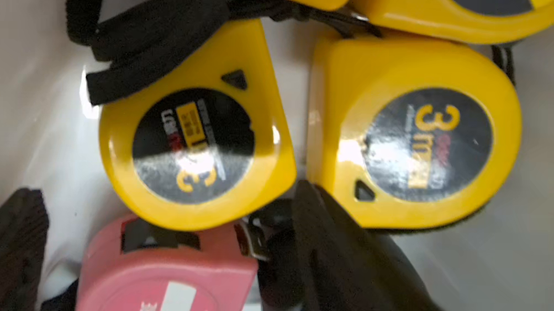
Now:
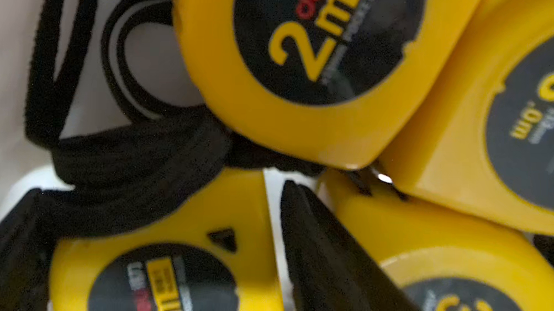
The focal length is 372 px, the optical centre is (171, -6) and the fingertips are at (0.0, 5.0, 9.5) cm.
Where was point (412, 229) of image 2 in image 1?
[387, 55]
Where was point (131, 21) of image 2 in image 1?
out of view
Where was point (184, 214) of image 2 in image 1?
[201, 60]
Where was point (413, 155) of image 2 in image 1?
out of view
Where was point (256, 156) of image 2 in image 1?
[254, 8]
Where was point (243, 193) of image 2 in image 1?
[247, 38]
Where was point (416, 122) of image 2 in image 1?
out of view
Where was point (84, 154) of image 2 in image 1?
[117, 32]
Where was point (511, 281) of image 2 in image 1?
[470, 85]
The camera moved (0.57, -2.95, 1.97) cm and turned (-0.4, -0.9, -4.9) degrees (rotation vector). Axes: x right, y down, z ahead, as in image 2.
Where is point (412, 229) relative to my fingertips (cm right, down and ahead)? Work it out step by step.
Match in image 1: (387, 55)
Lens distortion: small
With the camera's turn undone = (387, 55) rotated by (0.4, 0.9, 4.9) degrees = (389, 71)
Parallax in y = 71 - 229 = -158 px
Pixels from centre = 71 - (-6) = 77 px
Depth = (focal length × move down - pixels from centre × move ahead) / parallax = (372 × (-2.95) - 77 × 1.97) / (-158) = (-1097.4 - 151.69) / (-158) = -1249.09 / (-158) = 7.9 cm
Right of the camera ≈ 5.2 cm
Down from the camera ≈ 4.7 cm
Offset = (right, down, depth) - fingertips = (5.2, 4.7, 7.9) - (0.0, 5.0, 9.5) = (5.2, -0.3, -1.6) cm
Between the fingers? no
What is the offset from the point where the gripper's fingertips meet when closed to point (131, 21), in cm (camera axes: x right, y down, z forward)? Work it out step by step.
Match in image 1: out of view, so can't triangulate
Estimated depth ≈ 9.5 cm
Right of the camera = (x - centre x) × depth / focal length = (131 - 171) × 9.5 / 372 = -1.0 cm
Down from the camera = (y - centre y) × depth / focal length = (21 - (-6)) × 9.5 / 372 = 0.7 cm
Offset = (right, down, depth) - fingertips = (-1.0, 0.7, 9.5) - (0.0, 5.0, 9.5) = (-1.0, -4.3, 0.0) cm
Between the fingers? no
